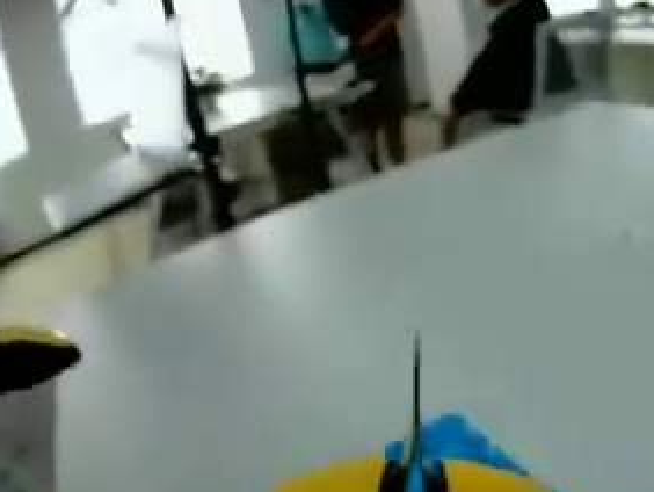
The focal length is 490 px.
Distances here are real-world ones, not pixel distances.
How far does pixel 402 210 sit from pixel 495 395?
0.40 m

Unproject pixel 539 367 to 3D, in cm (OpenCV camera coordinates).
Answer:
(15.6, 9.4, 33.5)

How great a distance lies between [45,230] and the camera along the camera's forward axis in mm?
3640

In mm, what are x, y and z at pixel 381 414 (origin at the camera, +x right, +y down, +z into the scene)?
(37, 123, 341)

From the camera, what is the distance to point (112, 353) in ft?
1.69

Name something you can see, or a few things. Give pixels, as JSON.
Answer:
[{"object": "tweezers", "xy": [413, 404]}]

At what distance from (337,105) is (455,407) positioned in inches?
78.06

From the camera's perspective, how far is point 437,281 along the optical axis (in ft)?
1.60

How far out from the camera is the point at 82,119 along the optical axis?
3485 mm

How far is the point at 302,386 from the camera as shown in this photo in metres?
0.39

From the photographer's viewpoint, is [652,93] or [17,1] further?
[17,1]

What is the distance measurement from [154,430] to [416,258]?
0.33 m

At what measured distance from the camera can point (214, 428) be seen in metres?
0.37

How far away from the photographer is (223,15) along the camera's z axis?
3.66 m

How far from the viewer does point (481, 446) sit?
0.752ft

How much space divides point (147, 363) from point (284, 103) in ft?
6.32

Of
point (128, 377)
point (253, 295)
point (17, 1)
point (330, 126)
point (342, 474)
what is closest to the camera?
point (342, 474)

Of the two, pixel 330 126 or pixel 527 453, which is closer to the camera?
pixel 527 453
